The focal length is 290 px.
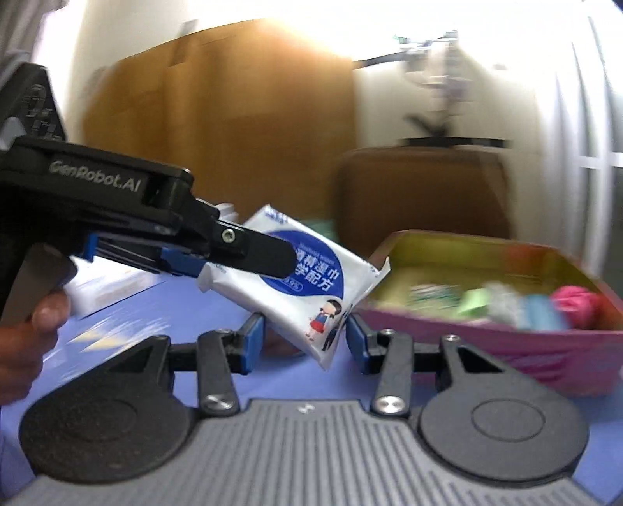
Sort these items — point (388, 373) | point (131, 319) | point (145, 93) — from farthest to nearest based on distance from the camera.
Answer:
point (145, 93) → point (131, 319) → point (388, 373)

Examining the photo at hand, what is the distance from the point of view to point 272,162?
55.6cm

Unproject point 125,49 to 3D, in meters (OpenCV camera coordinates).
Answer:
(-0.492, -0.539, 0.524)

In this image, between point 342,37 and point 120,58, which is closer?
point 342,37

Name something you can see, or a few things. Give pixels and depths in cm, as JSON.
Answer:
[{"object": "box", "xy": [506, 343], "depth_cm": 19.4}]

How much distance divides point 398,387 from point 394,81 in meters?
0.568

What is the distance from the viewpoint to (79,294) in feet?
0.995

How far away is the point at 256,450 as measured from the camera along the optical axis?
0.139 feet

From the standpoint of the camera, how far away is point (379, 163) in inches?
19.85

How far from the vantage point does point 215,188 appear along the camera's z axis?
1.933ft

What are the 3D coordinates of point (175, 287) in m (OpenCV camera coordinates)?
(-0.216, 0.063, 0.434)

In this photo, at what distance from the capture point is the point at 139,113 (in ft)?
1.844

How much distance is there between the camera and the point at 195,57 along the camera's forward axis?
1.668 feet

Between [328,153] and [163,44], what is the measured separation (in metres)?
0.497

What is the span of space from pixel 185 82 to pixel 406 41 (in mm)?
466

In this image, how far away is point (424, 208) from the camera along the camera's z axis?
0.503m

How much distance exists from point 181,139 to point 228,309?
1.381 ft

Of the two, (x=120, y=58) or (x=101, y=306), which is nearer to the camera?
(x=101, y=306)
